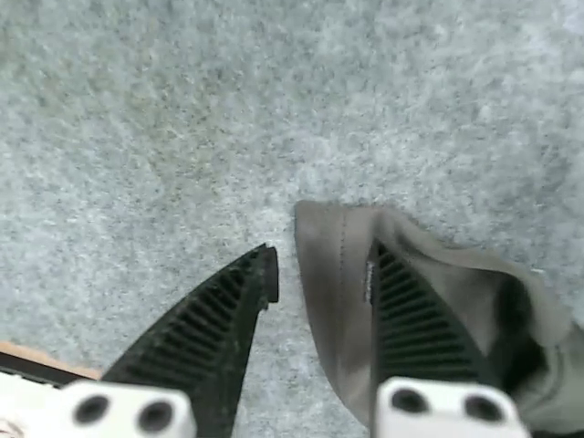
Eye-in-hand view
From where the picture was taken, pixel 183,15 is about 11.6 centimetres away.
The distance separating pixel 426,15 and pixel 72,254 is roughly 14.9 centimetres.
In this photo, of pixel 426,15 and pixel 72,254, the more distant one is pixel 72,254.
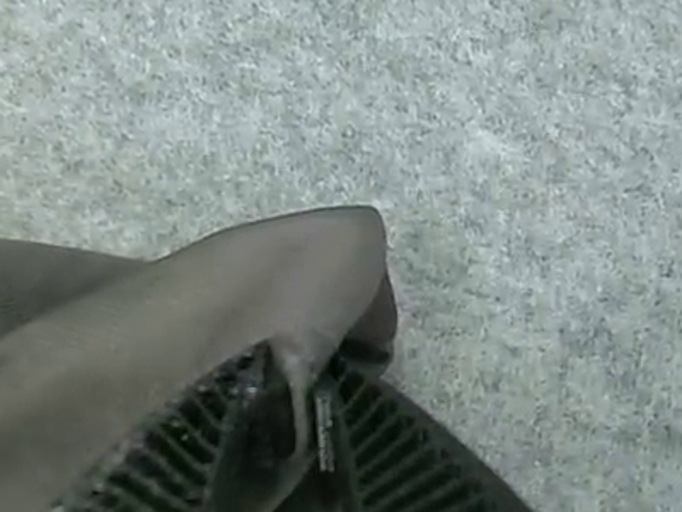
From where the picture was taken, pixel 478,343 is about 19.4 centimetres away.
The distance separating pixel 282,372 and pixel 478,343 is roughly 7.6 centimetres.
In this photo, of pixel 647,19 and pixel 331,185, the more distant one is pixel 647,19.
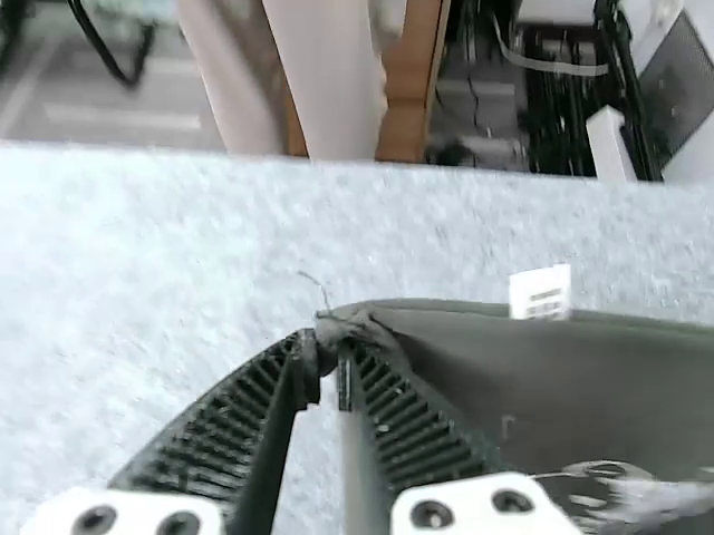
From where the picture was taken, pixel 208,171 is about 51.6 centimetres away.
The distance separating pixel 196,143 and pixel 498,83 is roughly 84.6 centimetres.
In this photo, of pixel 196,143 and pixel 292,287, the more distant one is pixel 196,143.
